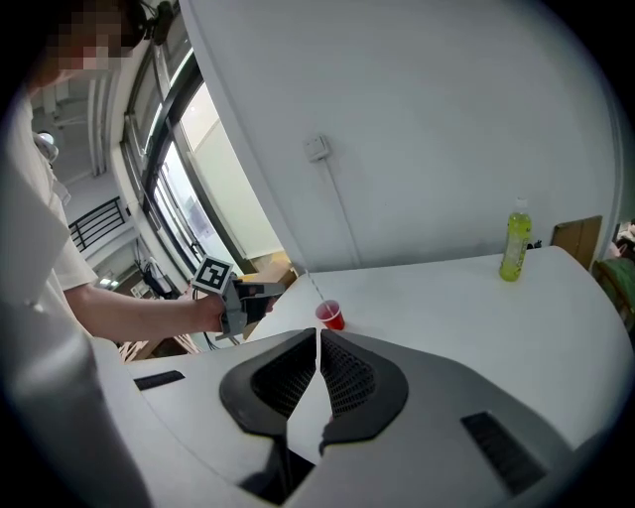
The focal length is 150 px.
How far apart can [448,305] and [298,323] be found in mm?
451

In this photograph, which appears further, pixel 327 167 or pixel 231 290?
pixel 327 167

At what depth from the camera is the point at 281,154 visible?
54.2 cm

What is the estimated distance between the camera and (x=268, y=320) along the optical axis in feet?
1.827

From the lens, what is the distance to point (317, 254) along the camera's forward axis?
0.758 m

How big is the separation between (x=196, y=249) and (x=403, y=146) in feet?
7.632

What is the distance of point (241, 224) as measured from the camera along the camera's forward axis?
49.37 inches

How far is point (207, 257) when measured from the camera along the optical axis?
9.93 inches

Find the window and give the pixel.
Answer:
(193, 170)

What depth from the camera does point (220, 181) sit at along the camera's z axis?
1.071 metres

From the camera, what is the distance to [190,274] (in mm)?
2363

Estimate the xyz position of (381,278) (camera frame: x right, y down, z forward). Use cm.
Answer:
(21.6, 7.7, 50.2)

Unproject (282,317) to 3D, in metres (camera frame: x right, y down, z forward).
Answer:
(-0.143, 0.232, 0.544)

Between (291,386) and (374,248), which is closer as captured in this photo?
(291,386)

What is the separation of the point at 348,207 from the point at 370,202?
0.088m

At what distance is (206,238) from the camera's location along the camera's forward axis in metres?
1.522

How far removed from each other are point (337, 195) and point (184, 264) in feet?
10.242

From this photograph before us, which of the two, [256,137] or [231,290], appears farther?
[256,137]
